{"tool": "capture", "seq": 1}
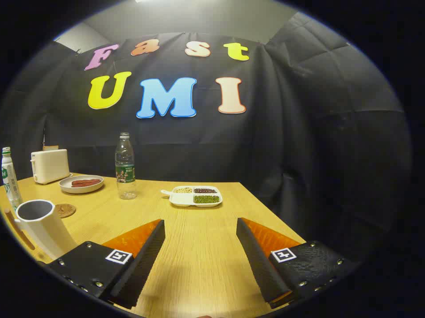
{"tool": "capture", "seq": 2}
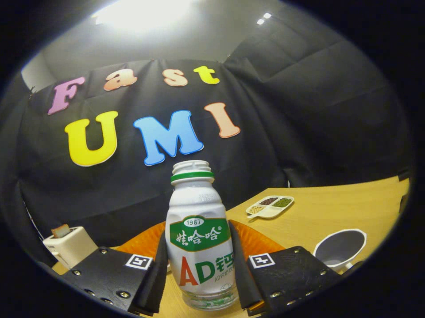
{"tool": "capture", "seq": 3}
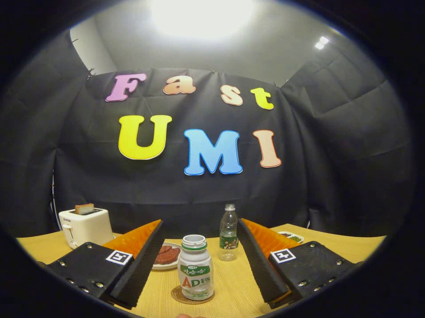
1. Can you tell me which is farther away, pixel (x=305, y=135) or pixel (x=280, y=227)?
pixel (x=305, y=135)
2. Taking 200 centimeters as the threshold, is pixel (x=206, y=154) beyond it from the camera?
nope
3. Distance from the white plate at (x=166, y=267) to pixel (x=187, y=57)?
about 169.4 centimeters
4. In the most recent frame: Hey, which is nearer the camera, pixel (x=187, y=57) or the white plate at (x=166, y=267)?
the white plate at (x=166, y=267)
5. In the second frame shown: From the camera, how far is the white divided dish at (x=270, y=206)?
about 50.3 centimeters
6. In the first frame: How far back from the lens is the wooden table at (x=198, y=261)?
about 16.4 centimeters
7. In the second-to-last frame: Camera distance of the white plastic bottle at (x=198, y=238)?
about 8.5 centimeters
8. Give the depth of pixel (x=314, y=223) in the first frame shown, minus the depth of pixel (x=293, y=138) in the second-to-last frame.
-39.3 centimeters
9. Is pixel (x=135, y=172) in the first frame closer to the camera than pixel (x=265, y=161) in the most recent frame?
yep
